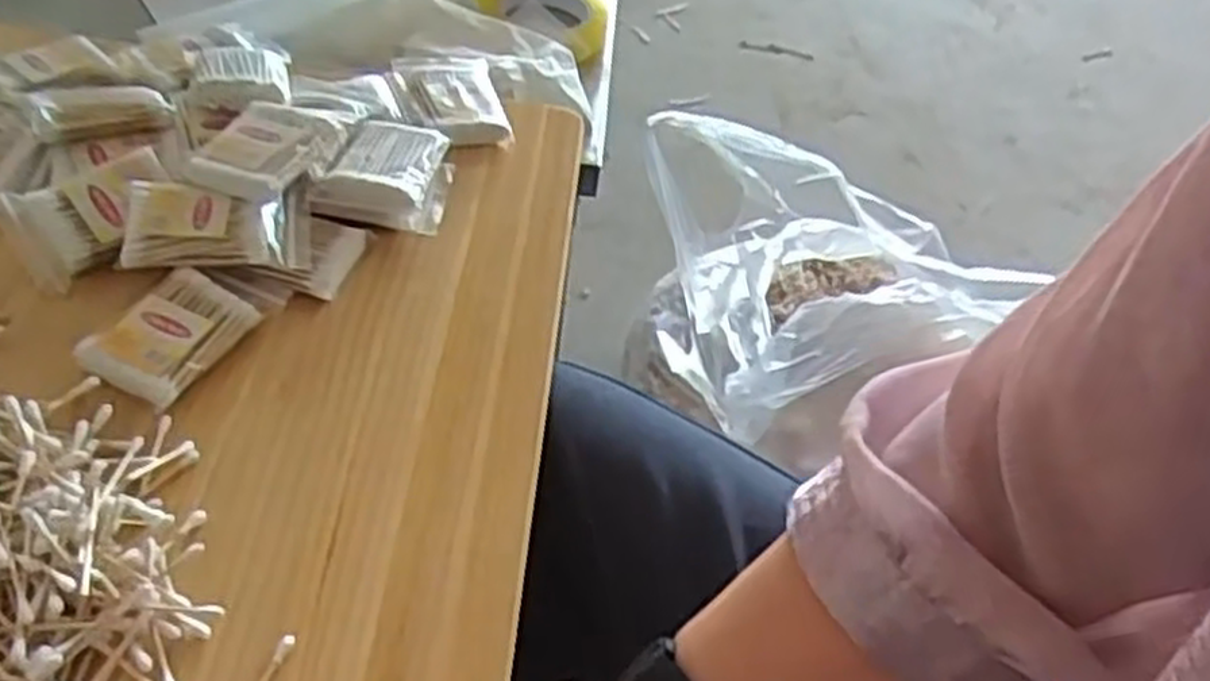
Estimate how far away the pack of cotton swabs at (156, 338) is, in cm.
55.0
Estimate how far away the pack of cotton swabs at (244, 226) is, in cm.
58.9
